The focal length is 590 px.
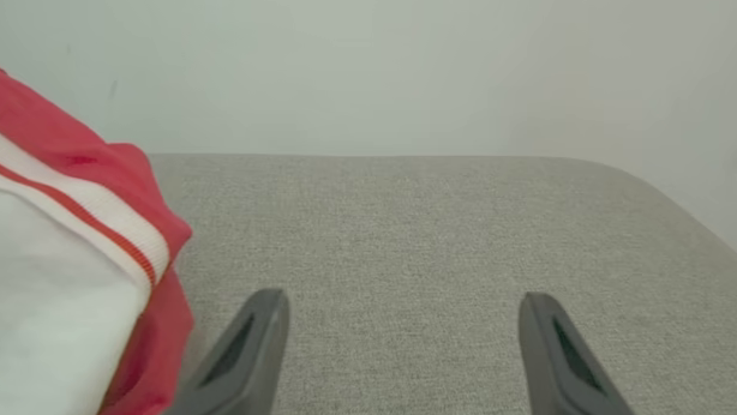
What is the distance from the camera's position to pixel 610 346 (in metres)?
0.261

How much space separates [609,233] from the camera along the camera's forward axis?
1.187 ft

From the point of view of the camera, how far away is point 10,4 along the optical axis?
51.8cm

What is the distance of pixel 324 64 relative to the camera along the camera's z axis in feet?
1.889

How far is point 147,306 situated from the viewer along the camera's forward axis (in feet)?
0.584

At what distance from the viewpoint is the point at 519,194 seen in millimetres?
399

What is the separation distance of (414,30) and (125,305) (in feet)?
1.530

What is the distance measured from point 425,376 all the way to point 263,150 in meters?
0.419

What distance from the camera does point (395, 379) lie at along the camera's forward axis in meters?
0.232

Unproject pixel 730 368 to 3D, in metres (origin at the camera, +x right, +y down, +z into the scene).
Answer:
(0.164, 0.074, 0.257)

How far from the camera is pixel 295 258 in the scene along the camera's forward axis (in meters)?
0.299

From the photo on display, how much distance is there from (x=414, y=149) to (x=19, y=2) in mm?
378

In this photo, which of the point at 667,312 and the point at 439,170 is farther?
the point at 439,170

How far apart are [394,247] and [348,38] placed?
0.309 meters

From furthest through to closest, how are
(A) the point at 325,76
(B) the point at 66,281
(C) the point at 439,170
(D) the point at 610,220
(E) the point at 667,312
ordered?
1. (A) the point at 325,76
2. (C) the point at 439,170
3. (D) the point at 610,220
4. (E) the point at 667,312
5. (B) the point at 66,281

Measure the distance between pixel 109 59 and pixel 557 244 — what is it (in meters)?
0.432

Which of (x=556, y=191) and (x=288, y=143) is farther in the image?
(x=288, y=143)

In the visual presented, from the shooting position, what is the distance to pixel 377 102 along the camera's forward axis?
601 mm

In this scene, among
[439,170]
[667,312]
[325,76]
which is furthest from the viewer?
[325,76]

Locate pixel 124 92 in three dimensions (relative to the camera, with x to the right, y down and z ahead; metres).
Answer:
(-0.228, -0.106, 0.568)

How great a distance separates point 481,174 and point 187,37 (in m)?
0.303

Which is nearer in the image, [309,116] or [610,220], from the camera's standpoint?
[610,220]

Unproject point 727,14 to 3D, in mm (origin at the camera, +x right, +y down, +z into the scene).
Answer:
(372, -201, 596)
